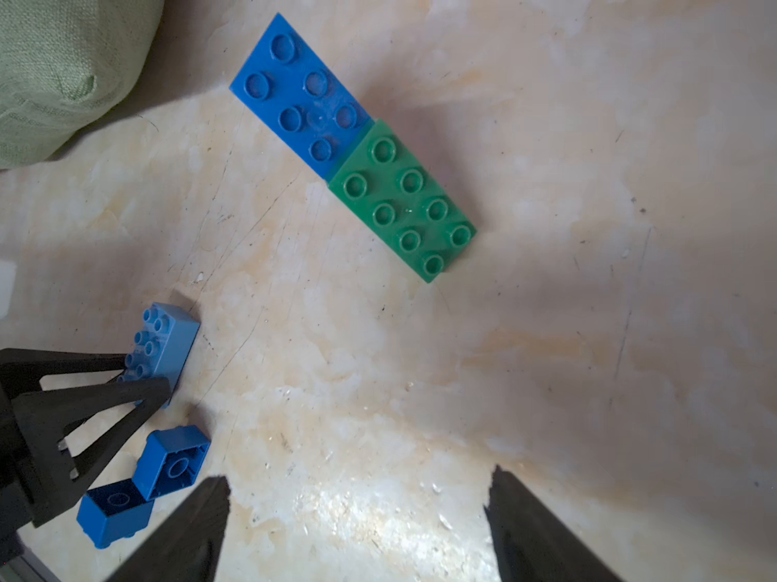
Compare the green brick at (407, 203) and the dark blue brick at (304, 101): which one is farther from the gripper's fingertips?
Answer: dark blue brick
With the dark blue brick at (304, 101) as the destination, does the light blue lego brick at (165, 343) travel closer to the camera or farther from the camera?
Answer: closer
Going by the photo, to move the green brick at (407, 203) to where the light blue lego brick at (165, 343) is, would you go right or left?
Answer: left
